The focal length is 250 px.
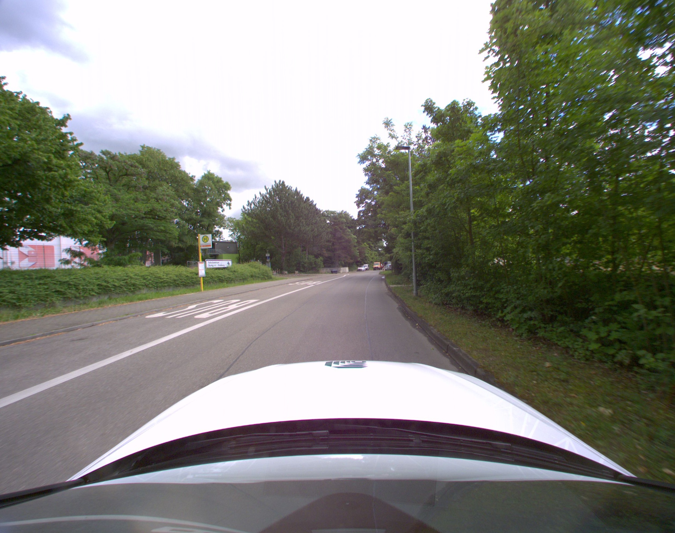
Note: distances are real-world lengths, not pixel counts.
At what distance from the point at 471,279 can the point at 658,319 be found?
10.3 ft

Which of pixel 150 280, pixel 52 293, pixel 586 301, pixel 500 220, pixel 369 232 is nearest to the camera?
pixel 586 301

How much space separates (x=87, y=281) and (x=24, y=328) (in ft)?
16.3

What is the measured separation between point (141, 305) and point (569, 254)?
12757 mm

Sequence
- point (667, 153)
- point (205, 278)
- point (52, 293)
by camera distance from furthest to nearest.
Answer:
point (205, 278) → point (52, 293) → point (667, 153)

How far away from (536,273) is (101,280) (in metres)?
15.1

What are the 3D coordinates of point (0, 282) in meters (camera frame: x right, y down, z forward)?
(-10.80, 0.54, 7.98)

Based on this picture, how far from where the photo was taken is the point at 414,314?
6.97 m

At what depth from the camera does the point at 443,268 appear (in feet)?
26.8

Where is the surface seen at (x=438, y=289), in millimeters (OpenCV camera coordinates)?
(3186, 784, 8383)

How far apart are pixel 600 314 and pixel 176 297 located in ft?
47.1

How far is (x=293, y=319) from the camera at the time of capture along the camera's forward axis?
707 cm

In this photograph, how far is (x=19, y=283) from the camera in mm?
8396

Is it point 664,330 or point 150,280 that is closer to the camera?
point 664,330

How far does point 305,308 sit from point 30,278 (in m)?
9.77

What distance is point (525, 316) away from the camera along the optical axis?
4.90m

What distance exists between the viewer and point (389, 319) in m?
7.03

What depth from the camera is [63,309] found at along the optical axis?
8645 mm

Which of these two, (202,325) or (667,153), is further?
(202,325)

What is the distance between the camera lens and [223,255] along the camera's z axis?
6261 centimetres

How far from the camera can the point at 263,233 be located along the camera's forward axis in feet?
118

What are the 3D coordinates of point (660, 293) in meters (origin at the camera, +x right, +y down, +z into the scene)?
(3.61, 0.32, 2.87)

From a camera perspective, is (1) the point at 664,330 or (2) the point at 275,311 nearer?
(1) the point at 664,330
